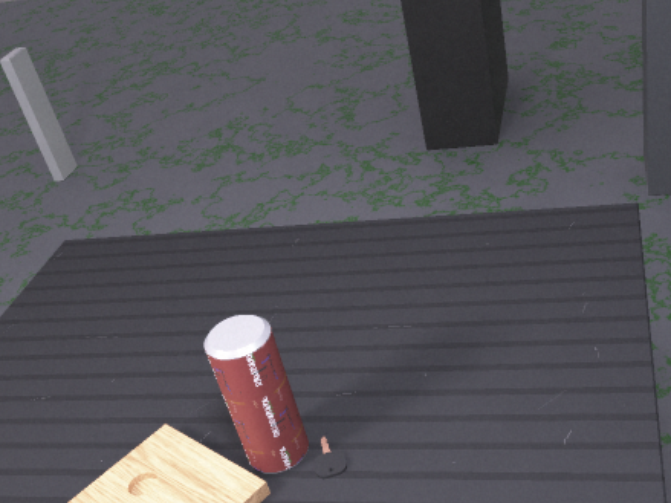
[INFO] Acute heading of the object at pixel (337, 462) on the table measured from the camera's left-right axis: 80°
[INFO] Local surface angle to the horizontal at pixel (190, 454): 0°
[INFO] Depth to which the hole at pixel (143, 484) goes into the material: 0.007 m
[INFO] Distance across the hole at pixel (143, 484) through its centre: 0.026 m
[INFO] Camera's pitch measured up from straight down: 59°
